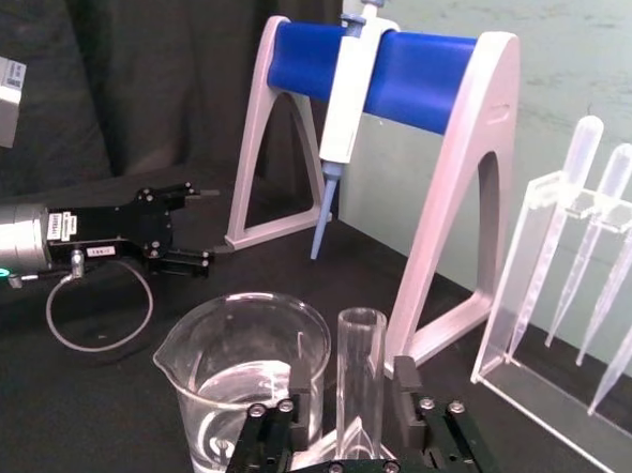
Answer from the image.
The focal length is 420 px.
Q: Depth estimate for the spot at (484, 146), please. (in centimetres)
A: 31.3
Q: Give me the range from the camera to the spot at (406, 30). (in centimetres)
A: 80.3
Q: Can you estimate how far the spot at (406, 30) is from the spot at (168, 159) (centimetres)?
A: 52.6
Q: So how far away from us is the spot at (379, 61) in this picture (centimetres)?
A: 36.4
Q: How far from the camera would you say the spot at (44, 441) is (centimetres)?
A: 32.0
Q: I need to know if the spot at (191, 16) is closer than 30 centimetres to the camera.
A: no
